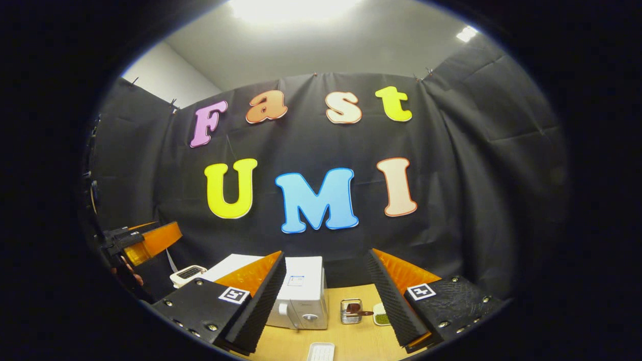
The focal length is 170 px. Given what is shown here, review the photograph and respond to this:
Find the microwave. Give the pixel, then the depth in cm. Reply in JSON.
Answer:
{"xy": [302, 296], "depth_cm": 31.7}

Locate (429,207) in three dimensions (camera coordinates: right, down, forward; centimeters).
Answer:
(53.6, 14.7, 66.5)

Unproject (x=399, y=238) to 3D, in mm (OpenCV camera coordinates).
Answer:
(372, 306, 662)

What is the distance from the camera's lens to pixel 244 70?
145.8cm

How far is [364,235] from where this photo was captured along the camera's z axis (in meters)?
0.677

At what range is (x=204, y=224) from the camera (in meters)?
0.642

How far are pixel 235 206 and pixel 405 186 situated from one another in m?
0.783

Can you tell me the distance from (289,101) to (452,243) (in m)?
1.185

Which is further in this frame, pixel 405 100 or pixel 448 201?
pixel 405 100

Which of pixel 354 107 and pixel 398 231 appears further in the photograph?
pixel 354 107

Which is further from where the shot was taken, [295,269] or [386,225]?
[386,225]

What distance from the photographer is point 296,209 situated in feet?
2.250

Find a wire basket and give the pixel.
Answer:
(350, 311)

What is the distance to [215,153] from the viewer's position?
2.261 feet

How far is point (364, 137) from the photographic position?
741mm

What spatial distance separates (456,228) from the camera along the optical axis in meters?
0.583

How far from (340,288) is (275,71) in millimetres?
2473

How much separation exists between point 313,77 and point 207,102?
697 millimetres

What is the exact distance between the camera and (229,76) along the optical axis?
4.836ft

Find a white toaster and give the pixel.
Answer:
[188,273]

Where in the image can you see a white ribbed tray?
(321, 352)
